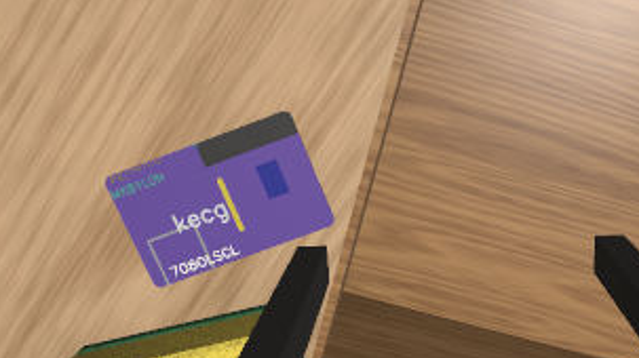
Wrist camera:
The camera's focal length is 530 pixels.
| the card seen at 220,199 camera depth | 24.4 cm |
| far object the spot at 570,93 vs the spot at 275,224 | the spot at 275,224 |
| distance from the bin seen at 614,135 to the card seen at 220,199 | 17.1 cm |
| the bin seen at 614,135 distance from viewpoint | 20.1 cm |
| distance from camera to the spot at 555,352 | 22.5 cm |
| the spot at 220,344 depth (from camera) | 23.0 cm |
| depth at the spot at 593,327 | 22.4 cm |
